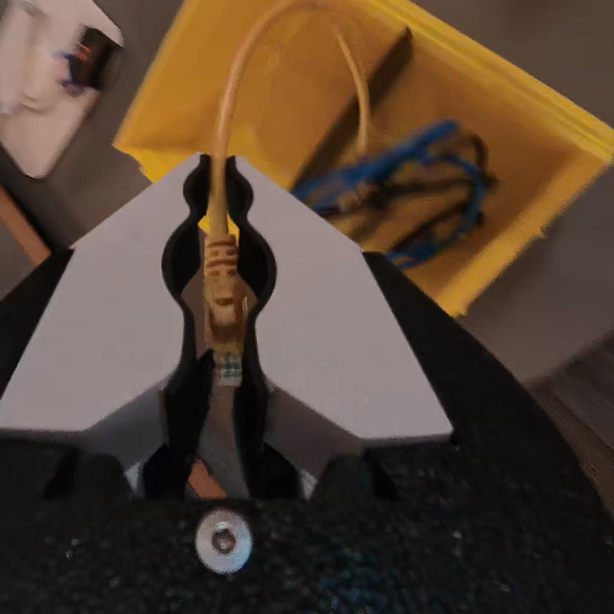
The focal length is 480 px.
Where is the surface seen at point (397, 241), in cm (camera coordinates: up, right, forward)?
(6.0, 7.1, 42.6)

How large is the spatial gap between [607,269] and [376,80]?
217 mm

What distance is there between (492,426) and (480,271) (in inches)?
12.31

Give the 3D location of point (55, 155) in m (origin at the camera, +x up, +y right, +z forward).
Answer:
(0.182, -0.308, 0.515)

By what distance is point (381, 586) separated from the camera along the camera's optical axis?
0.181 feet

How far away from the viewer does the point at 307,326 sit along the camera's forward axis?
0.083m

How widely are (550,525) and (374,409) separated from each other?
0.022 m

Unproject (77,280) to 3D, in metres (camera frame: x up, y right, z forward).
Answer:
(0.005, -0.042, 0.082)

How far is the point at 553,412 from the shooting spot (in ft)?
4.212

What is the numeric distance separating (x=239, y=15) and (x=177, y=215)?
0.362 metres

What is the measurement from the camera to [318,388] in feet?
0.246

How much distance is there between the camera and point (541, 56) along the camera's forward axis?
0.364 metres

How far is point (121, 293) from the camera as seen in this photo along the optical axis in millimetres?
82

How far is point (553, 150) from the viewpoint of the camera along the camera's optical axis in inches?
14.73

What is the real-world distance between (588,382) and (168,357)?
1333mm

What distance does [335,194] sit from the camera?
41.5 centimetres

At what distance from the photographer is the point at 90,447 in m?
0.064
